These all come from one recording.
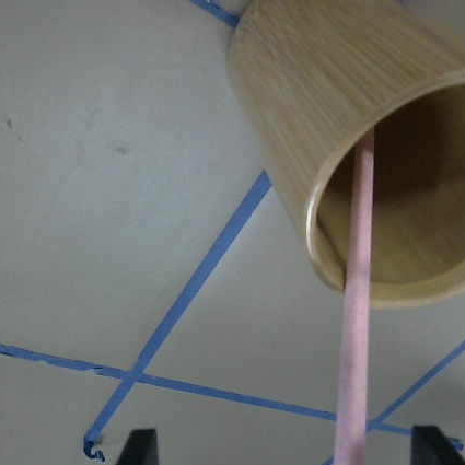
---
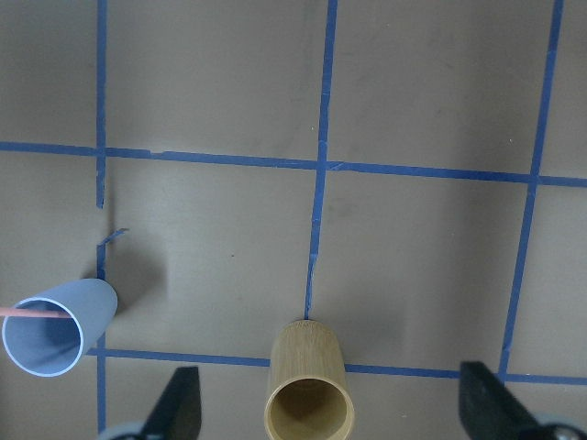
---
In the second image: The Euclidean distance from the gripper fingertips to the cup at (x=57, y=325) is 0.42m.
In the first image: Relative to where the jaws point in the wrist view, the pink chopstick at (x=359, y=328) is 0.04m up.
